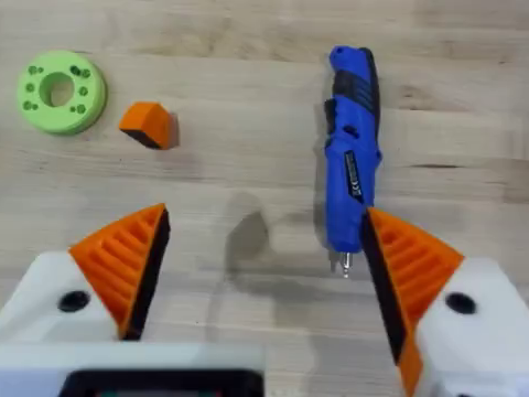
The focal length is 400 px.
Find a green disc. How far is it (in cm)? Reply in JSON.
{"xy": [61, 70], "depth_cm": 42.2}
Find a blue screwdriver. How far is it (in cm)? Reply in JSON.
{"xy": [353, 108], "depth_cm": 38.8}
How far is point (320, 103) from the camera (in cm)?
42.9
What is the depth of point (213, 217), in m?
0.422
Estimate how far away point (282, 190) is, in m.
0.422
